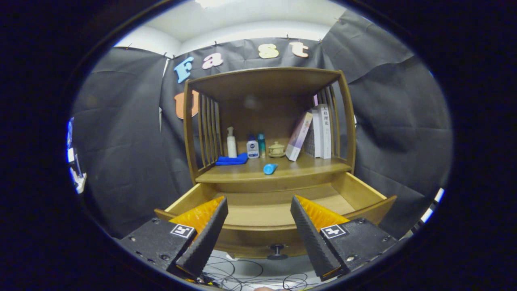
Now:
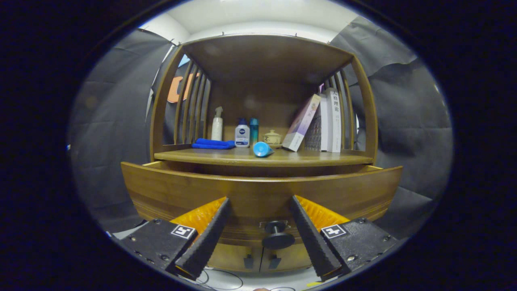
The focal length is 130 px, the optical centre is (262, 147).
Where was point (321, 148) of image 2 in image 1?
[315, 155]
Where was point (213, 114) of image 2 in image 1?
[225, 133]
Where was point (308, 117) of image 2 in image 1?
[303, 133]
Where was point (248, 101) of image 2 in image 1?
[253, 118]
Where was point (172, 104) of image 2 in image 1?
[183, 120]
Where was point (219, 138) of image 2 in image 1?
[234, 153]
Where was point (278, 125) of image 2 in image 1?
[280, 136]
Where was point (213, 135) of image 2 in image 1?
[230, 151]
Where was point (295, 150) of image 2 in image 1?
[294, 160]
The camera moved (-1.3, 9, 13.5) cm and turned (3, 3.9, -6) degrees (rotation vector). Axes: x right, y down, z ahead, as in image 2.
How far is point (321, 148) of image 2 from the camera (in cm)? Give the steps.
Same point in image 1: (315, 155)
Lens distortion: too large to triangulate
Estimated depth ≈ 41.9 cm
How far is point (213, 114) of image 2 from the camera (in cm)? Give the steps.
Same point in image 1: (225, 133)
Lens distortion: too large to triangulate
Estimated depth ≈ 55.2 cm
